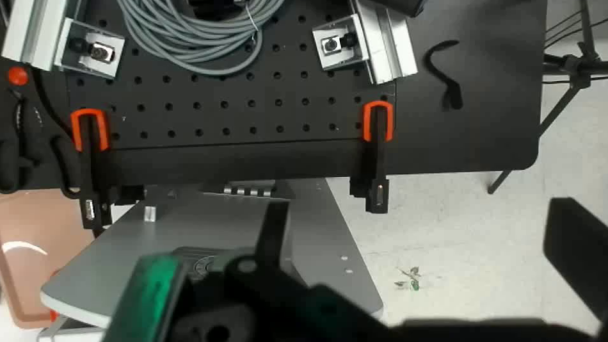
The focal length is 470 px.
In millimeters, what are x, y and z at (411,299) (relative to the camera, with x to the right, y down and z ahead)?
(287, 344, 1242)

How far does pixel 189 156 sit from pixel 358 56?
0.189m

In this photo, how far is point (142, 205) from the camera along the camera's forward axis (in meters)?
0.560

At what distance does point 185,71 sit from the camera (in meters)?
0.445

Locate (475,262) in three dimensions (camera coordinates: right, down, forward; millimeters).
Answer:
(456, 242, 1218)

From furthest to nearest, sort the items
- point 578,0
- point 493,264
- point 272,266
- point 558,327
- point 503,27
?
point 493,264
point 578,0
point 503,27
point 272,266
point 558,327

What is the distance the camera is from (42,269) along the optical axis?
75.0 centimetres

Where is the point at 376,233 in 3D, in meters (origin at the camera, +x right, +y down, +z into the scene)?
(0.188, 0.161, 1.204)

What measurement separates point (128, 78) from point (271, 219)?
13.93 inches

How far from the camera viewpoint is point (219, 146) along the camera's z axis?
0.465m

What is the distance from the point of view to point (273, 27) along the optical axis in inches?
17.15

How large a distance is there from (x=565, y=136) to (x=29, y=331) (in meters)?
1.209

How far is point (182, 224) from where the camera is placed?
1.679 ft

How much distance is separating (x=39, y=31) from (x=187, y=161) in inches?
6.41

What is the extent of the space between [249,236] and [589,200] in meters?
1.065

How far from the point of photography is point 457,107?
45.3cm

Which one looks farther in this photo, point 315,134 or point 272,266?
point 315,134

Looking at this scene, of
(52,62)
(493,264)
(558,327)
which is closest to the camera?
(558,327)

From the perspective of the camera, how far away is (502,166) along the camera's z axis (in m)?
0.472

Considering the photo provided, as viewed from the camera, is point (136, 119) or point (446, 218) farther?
point (446, 218)

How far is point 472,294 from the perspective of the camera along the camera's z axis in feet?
4.052

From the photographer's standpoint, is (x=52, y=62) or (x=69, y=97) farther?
(x=69, y=97)

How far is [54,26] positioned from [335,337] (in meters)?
0.413
